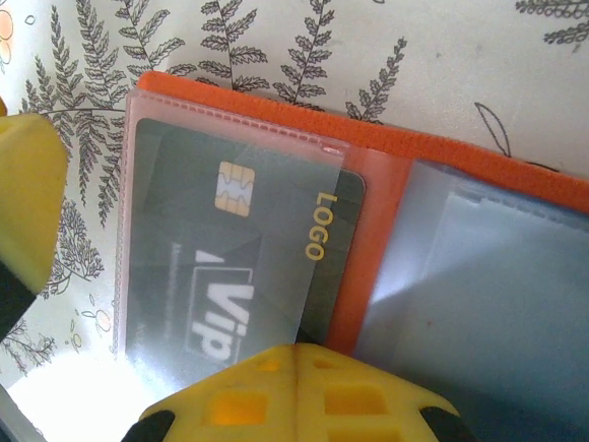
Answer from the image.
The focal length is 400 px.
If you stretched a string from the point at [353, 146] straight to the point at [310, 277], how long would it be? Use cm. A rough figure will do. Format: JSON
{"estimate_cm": 3}
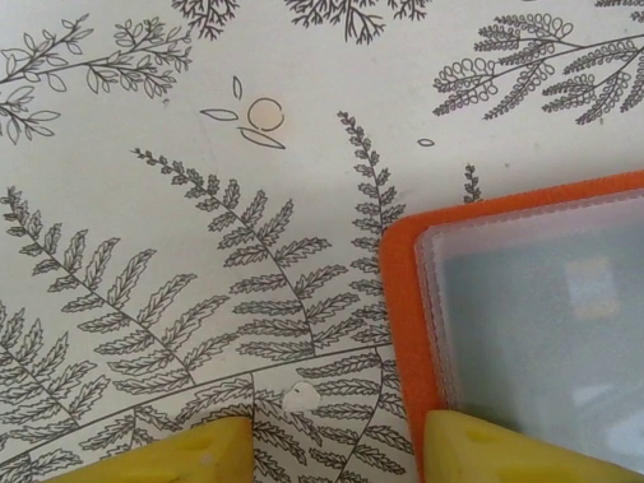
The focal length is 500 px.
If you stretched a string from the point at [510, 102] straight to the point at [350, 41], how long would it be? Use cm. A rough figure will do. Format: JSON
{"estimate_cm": 4}
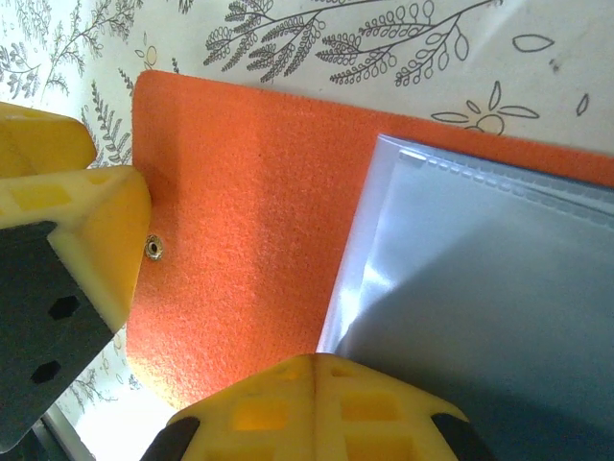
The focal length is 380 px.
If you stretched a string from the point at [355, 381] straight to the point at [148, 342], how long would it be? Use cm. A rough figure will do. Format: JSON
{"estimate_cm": 9}
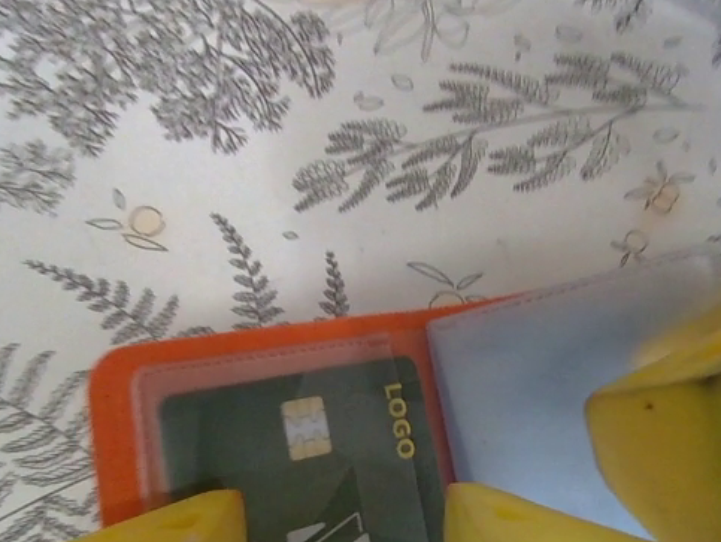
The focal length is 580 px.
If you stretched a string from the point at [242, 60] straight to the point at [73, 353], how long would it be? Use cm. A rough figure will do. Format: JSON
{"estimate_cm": 8}
